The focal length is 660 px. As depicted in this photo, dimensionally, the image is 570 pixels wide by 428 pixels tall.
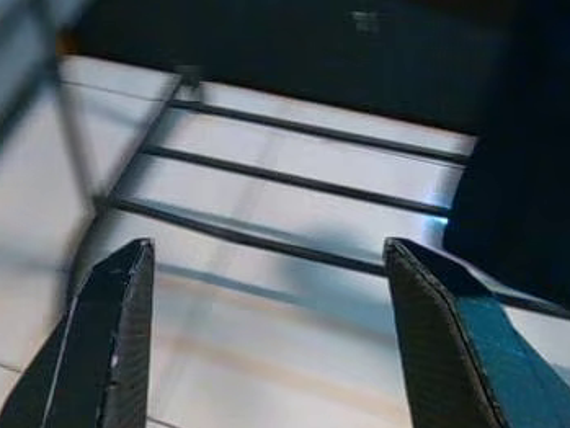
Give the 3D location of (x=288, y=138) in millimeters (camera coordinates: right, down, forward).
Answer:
(4, -126, 1074)

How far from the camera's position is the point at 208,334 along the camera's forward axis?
0.840 m

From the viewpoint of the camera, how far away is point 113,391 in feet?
0.245

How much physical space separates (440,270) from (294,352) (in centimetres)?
75.4

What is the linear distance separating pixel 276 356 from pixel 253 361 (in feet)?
0.096

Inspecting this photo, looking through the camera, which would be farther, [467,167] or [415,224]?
[415,224]

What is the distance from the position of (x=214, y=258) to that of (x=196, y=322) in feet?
0.329

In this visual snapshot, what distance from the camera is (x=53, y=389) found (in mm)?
74

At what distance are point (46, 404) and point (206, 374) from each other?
2.481 ft

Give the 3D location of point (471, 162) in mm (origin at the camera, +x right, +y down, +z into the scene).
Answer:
(168, -48, 615)

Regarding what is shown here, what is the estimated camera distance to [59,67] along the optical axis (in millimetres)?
654

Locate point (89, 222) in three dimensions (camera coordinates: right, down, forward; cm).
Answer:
(-24.1, 1.1, 78.7)

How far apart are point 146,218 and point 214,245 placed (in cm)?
11.1

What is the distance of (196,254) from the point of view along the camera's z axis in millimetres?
912

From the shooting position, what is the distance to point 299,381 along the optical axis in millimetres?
812

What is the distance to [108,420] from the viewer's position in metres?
0.072

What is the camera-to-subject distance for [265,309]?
0.868 m

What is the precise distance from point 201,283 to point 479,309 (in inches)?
31.92

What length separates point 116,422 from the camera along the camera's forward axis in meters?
0.075
